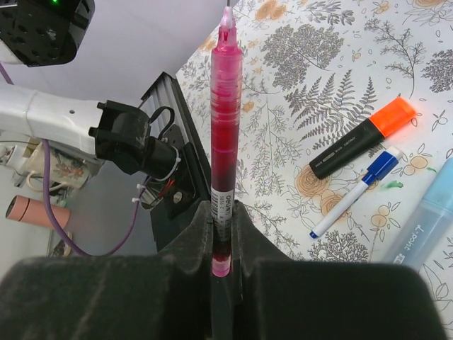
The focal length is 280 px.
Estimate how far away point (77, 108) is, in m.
0.381
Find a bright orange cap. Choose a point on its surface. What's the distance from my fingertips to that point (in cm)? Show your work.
Where the fingertips would meet: at (224, 208), depth: about 14.9 cm
Bright orange cap: at (392, 117), depth: about 25.4 cm
Forward = object depth - fingertip depth = 25.4 - 14.9 = 10.5 cm
Right of the fingertips: about 15.4 cm
Down from the fingertips: about -7.1 cm
Distance = sqrt(forward^2 + right^2 + down^2) = sqrt(10.5^2 + 15.4^2 + (-7.1)^2) = 19.9 cm
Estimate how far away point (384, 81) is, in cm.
28.9
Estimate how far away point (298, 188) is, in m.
0.309
